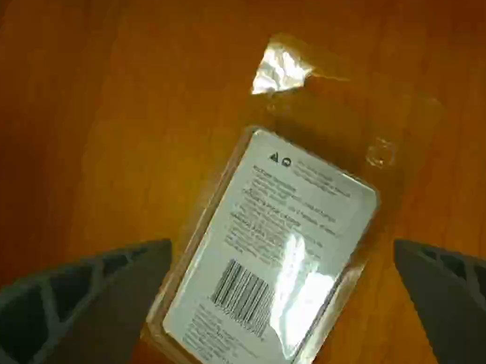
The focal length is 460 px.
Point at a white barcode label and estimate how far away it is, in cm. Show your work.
Pixel: (292, 216)
Endpoints: (201, 238), (326, 302)
Apparent span = sqrt((326 - 201)^2 + (302 - 238)^2) = 140 px
True span ≈ 5.7 cm
Depth = focal length * true span / apparent span = 460 * 5.7 / 140 = 18.7 cm
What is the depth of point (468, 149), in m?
0.172
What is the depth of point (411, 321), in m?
0.175
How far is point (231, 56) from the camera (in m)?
0.201
